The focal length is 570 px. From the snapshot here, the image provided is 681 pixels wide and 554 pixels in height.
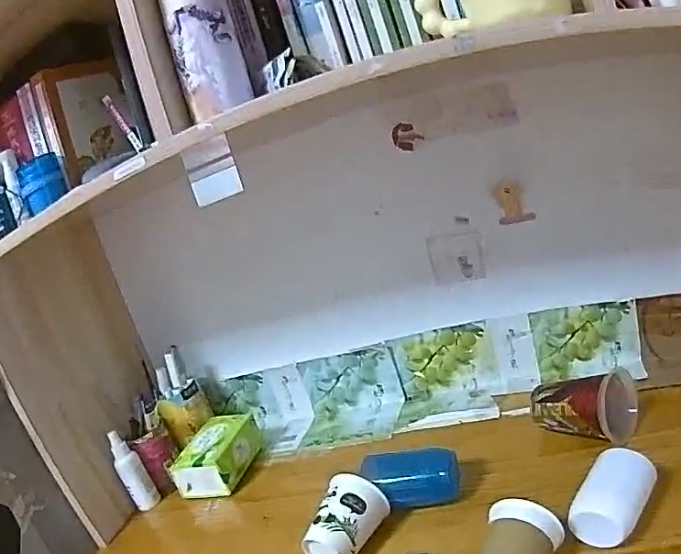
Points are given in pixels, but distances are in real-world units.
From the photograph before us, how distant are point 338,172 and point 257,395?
388 millimetres

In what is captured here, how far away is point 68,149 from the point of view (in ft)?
2.353

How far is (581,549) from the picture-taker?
1.431 ft

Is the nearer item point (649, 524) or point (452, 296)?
point (649, 524)

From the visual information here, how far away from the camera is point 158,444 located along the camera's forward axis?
82.0 centimetres

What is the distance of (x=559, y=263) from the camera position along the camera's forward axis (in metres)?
0.732

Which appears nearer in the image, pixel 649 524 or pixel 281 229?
pixel 649 524

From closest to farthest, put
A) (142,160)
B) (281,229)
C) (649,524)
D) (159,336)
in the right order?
(649,524), (142,160), (281,229), (159,336)

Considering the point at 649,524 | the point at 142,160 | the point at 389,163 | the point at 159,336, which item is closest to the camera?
the point at 649,524

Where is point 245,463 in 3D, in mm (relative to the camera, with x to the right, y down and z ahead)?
(-143, 264, 790)

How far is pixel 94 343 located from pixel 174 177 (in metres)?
0.281

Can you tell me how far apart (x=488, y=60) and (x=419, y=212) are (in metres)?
0.229

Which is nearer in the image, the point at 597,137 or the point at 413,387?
the point at 597,137

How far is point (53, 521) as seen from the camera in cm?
73.9

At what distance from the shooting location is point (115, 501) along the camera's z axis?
30.52 inches

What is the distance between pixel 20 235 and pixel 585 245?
69.8cm

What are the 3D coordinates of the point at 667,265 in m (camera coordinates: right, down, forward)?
(0.434, -0.040, 0.684)

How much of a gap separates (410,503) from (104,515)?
0.480 m

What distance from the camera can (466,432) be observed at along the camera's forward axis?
0.704 meters

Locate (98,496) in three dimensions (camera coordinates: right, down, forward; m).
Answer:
(-0.371, 0.297, 0.748)

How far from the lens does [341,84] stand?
0.450 m

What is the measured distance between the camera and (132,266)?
0.915 metres

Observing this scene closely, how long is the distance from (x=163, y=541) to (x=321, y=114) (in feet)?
2.018
